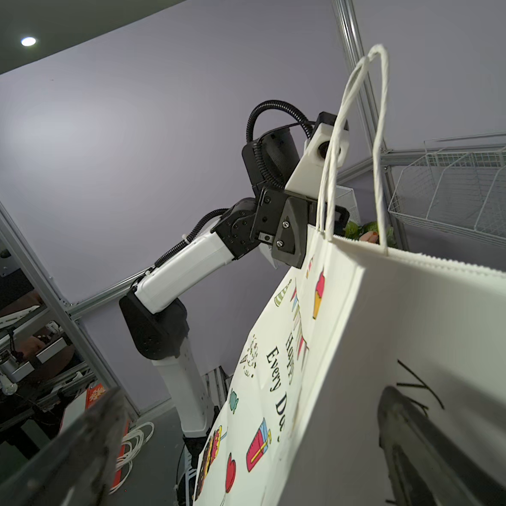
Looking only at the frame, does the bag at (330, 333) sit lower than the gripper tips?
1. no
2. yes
1
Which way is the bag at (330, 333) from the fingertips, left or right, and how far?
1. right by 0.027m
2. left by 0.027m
1
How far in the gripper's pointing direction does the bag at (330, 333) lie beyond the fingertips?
0.013m
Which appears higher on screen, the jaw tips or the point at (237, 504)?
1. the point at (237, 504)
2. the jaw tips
2
